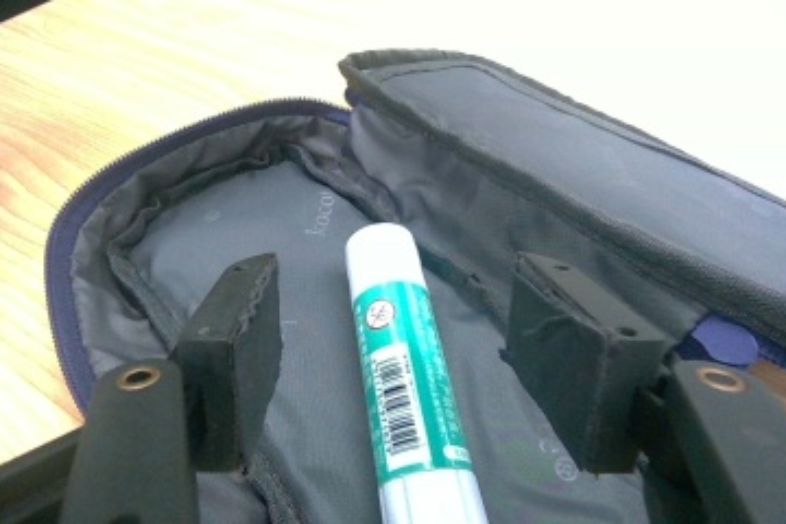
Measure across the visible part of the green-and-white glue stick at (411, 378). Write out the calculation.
True size ≈ 2.3 cm
Edge pixels: (366, 390), (447, 369)
Apparent size = sqrt((447 - 366)^2 + (390 - 369)^2) = 84 px
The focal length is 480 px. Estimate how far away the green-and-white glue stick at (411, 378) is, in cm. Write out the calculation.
Distance = focal length * true size / apparent size = 480 * 2.3 / 84 = 13.1 cm
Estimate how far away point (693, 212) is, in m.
0.149
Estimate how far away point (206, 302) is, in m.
0.079
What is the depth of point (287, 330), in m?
0.168
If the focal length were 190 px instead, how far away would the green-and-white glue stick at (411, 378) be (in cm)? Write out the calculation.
Distance = focal length * true size / apparent size = 190 * 2.3 / 84 = 5.2 cm
